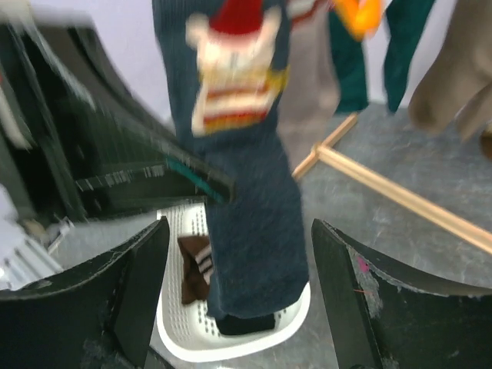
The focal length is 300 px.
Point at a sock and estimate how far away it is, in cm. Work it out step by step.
Position in the image: (231, 326)
Endpoints: (217, 326), (274, 324)
Size in the image = sqrt((274 - 217)^2 + (326 - 324)^2) = 57 px
True size: about 9.6 cm
Depth = focal length * true size / size in the image = 300 * 9.6 / 57 = 50.5 cm
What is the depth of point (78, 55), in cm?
14.1
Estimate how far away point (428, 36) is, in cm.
58.6
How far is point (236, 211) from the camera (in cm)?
19.6
